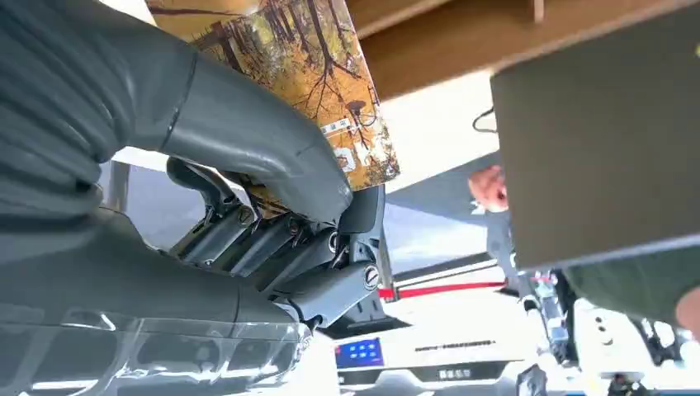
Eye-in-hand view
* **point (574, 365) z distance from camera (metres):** 1.78
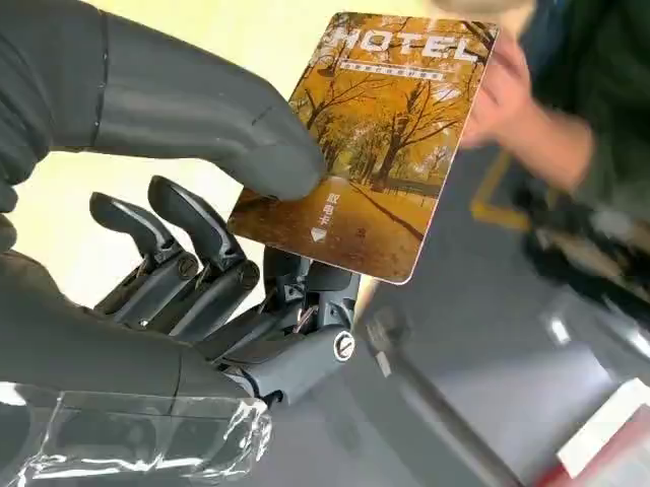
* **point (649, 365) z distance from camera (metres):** 2.71
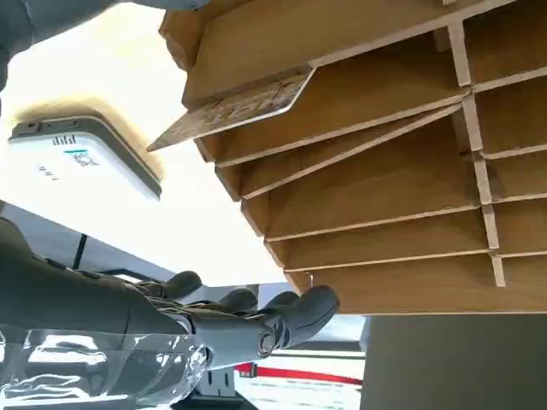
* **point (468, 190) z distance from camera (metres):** 0.15
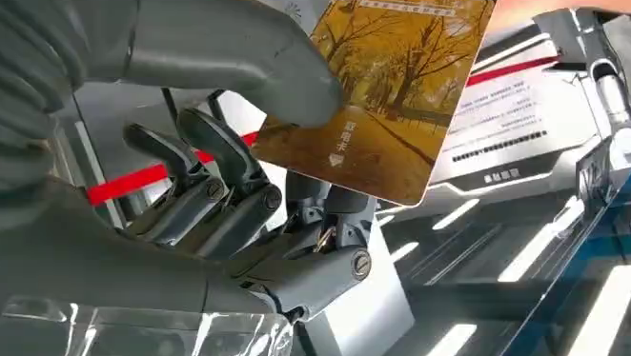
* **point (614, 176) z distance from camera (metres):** 4.85
